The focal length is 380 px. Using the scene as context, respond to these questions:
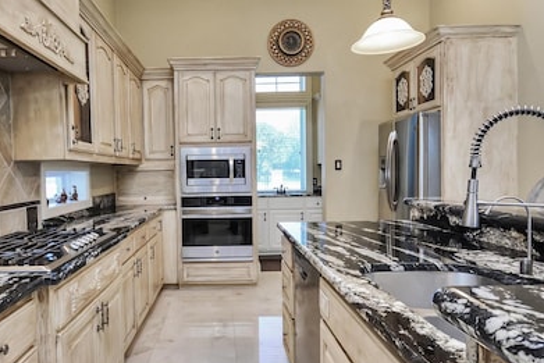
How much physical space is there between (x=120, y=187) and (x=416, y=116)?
310 cm

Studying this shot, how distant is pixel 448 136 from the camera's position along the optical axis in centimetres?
357

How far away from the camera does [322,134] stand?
4783mm

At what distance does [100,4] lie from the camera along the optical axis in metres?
3.76

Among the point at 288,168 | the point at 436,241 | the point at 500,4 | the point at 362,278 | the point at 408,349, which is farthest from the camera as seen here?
the point at 288,168

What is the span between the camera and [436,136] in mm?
3628

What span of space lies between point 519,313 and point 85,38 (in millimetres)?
2465

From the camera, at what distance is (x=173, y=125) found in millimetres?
4116

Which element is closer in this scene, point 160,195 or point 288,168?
point 160,195

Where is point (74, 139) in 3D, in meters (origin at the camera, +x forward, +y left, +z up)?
(2.16, 1.20, 0.25)

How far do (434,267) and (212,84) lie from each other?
3083 millimetres

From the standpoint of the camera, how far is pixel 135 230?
266 centimetres

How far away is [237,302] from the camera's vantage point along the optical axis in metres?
3.69

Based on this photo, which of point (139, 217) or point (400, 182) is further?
point (400, 182)

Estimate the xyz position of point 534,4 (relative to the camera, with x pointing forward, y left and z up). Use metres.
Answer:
(3.50, -2.07, 1.42)

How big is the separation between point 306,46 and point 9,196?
145 inches

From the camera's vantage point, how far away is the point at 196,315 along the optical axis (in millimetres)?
3341

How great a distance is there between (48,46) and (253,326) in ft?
8.30

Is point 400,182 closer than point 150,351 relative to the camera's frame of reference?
No

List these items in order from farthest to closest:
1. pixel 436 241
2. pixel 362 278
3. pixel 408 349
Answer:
1. pixel 436 241
2. pixel 362 278
3. pixel 408 349

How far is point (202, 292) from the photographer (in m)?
3.95

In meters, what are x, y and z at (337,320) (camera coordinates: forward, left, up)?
(1.37, -0.21, -0.48)

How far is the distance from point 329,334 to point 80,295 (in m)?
1.04
